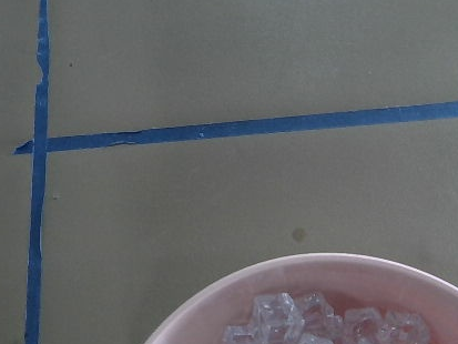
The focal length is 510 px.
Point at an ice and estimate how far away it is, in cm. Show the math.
Position in the image: (277, 314)
Opposite edges: (266, 296), (289, 342)
Apparent size = √((289 − 266)² + (342 − 296)²) = 51 px
Actual size ≈ 2.8 cm
Distance from the camera = focal length × actual size ÷ apparent size = 510 × 2.8 ÷ 51 = 28.0 cm
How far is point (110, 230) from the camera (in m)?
0.34
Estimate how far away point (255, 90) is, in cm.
34.5
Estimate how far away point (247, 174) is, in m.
0.33
